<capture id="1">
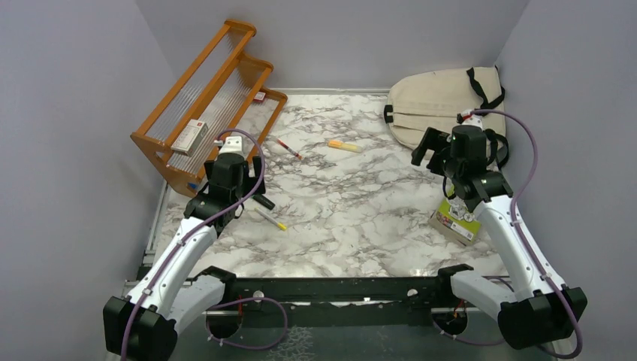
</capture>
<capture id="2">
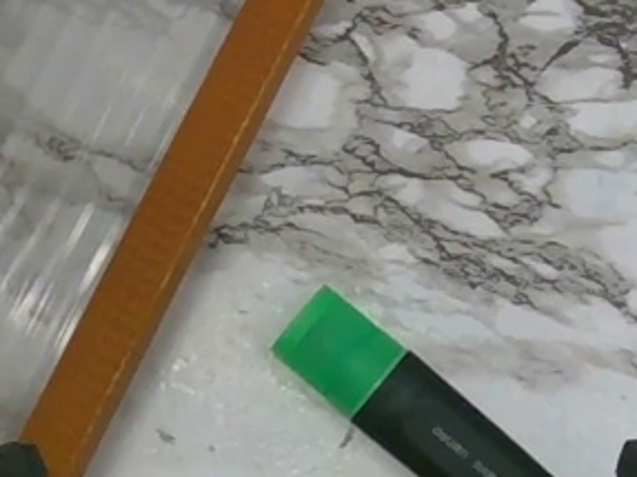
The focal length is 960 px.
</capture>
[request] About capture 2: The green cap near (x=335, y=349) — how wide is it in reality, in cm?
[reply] 3.1 cm
